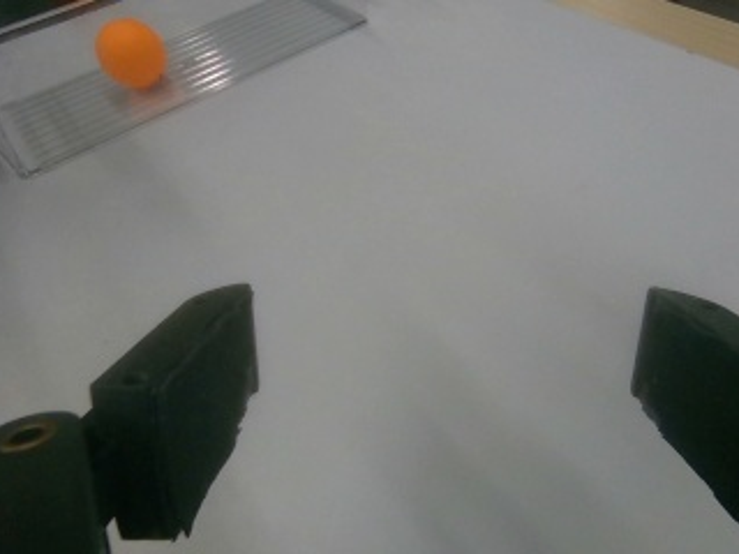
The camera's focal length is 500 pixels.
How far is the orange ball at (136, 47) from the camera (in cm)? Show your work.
True size ≈ 3.9 cm
Edge pixels: (109, 75), (153, 30)
Size in pixels = √((153 - 109)² + (75 - 30)²) = 63 px
Depth = focal length × true size / size in pixels = 500 × 3.9 / 63 = 31.0 cm
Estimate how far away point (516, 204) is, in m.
0.24
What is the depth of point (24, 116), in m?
0.32
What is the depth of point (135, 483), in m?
0.07
